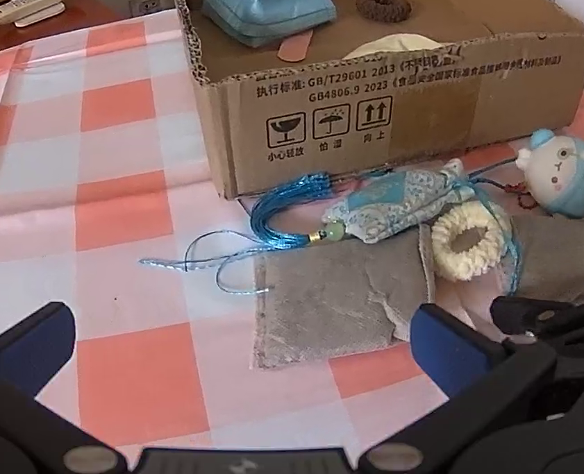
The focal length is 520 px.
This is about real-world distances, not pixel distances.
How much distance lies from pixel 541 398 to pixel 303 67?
188mm

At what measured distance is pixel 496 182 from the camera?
0.970 feet

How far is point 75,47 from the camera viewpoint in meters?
0.415

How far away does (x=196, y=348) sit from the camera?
8.94 inches

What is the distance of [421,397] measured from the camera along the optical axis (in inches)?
8.25

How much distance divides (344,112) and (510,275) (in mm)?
116

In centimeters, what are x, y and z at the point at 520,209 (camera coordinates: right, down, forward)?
(13.3, -1.3, 28.0)

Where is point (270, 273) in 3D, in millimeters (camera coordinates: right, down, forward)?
(-10, 17, 246)

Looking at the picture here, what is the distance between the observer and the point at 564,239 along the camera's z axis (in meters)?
0.242

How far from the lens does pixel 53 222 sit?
27.4 cm

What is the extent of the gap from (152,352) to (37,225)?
11.2cm

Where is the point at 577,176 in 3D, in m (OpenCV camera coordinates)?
(0.155, -0.029, 0.248)

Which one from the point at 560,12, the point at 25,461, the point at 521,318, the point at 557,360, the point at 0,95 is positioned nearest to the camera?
the point at 25,461

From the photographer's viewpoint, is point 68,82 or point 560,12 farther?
point 68,82

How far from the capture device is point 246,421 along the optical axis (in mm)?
204

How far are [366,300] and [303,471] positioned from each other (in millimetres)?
162

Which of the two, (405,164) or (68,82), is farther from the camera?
(68,82)

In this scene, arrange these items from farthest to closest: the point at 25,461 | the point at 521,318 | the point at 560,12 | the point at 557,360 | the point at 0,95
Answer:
the point at 0,95 → the point at 560,12 → the point at 521,318 → the point at 557,360 → the point at 25,461

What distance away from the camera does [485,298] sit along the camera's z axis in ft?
0.780

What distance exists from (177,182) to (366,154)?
11.1cm

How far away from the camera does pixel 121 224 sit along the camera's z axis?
0.902 feet

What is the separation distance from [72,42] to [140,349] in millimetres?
333
